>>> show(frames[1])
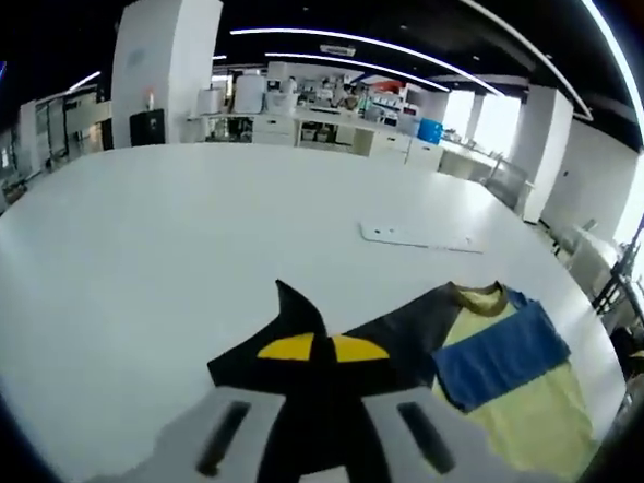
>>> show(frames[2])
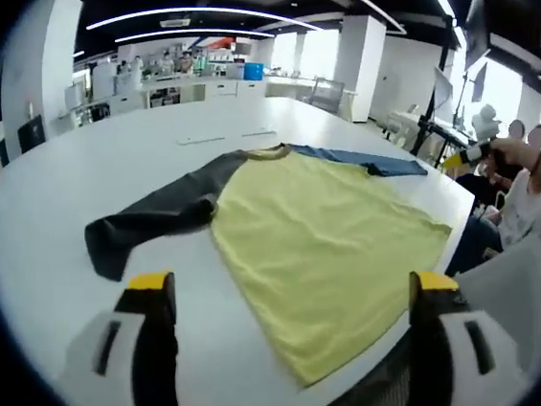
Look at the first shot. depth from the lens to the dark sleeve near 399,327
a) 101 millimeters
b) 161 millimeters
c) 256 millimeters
c
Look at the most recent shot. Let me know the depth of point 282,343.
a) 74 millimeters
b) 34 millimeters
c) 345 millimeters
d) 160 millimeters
d
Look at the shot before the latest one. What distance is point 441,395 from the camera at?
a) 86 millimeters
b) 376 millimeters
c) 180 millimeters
c
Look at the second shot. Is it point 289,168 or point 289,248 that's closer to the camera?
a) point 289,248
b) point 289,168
a
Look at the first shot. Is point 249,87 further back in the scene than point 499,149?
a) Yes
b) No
b
